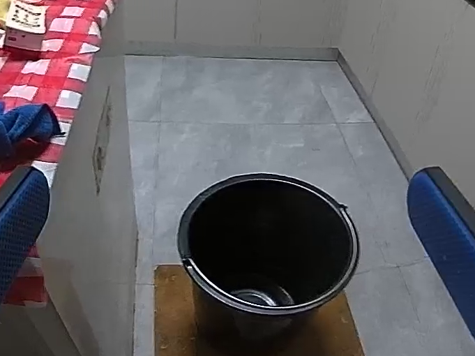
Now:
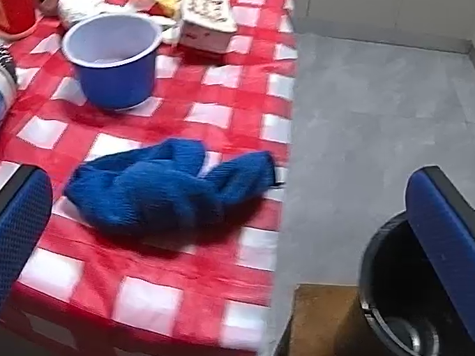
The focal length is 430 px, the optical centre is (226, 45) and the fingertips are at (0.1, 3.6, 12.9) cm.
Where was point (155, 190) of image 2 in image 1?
out of view
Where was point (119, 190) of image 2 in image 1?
out of view
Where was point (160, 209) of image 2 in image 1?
out of view
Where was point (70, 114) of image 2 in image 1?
out of view
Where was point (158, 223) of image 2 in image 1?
out of view
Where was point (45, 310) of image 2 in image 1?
out of view
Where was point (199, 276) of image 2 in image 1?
out of view
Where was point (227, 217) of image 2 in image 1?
[19, 151]
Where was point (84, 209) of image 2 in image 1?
out of view
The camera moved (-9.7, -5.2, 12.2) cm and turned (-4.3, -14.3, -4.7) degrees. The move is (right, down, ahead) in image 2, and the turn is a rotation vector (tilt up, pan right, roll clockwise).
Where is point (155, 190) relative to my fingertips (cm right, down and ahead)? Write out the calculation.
Same point in image 1: out of view, so can't triangulate
Estimated depth ≈ 22.5 cm
Right of the camera ≈ -3.9 cm
Down from the camera ≈ 8.0 cm
From the fingertips = (right, down, depth) - fingertips = (-3.9, 8.0, 22.5) - (0.1, 3.6, 12.9) = (-4.0, 4.4, 9.6) cm
Between the fingers? no
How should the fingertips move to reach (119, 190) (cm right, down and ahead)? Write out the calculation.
Same point in image 1: out of view, so can't triangulate
Estimated depth ≈ 23.6 cm
Right of the camera ≈ -6.3 cm
Down from the camera ≈ 8.5 cm
From the fingertips = (right, down, depth) - fingertips = (-6.3, 8.5, 23.6) - (0.1, 3.6, 12.9) = (-6.4, 4.9, 10.7) cm
Between the fingers? no
